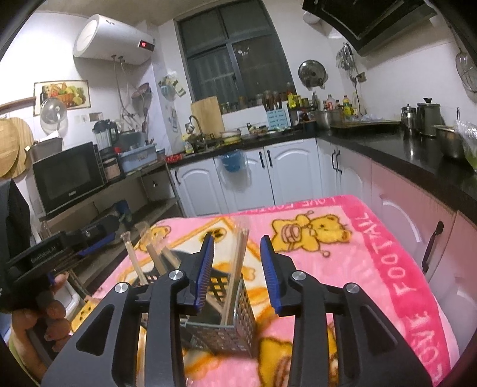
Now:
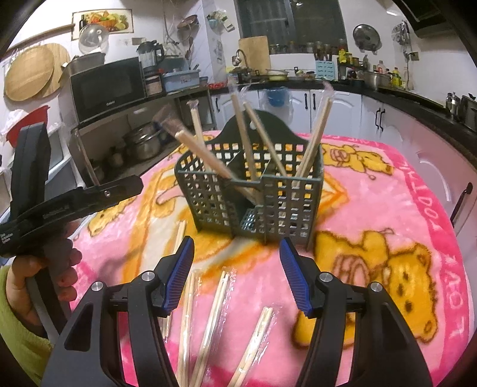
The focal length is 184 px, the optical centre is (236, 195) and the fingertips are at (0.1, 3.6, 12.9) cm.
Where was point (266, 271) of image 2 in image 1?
[216, 377]
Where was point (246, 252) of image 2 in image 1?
[199, 362]
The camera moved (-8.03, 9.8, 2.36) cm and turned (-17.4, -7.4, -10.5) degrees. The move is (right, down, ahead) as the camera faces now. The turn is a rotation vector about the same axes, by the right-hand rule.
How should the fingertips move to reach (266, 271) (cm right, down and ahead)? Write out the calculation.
In image 1: (216, 377)
Lens distortion: too large to triangulate
Depth ~ 20.7 cm
Right of the camera ~ 3.6 cm
Down from the camera ~ 9.2 cm
Offset = (right, down, depth) - fingertips = (3.6, 9.2, 20.7) - (0.1, 3.6, 12.9) = (3.5, 5.6, 7.8) cm
Would the fingertips close on that exact spot? no
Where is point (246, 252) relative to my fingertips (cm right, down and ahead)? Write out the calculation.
In image 1: (199, 362)
Lens distortion: too large to triangulate
Depth ~ 23.7 cm
Right of the camera ~ 1.2 cm
Down from the camera ~ 7.6 cm
Offset = (right, down, depth) - fingertips = (1.2, 7.6, 23.7) - (0.1, 3.6, 12.9) = (1.1, 4.0, 10.8) cm
Would the fingertips close on that exact spot? no
